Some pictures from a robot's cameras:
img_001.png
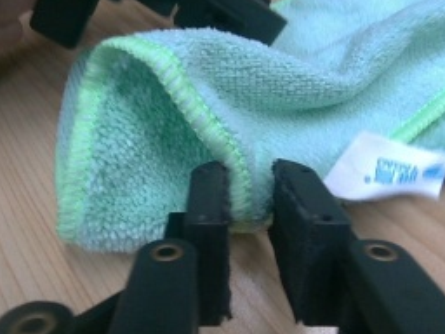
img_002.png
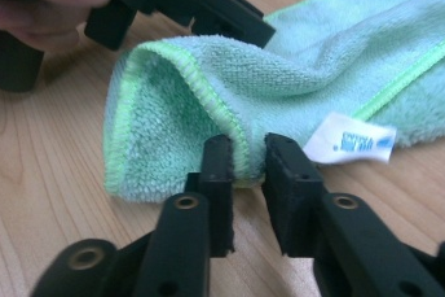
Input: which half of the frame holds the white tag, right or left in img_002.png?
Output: Right.
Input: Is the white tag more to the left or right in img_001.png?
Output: Right.
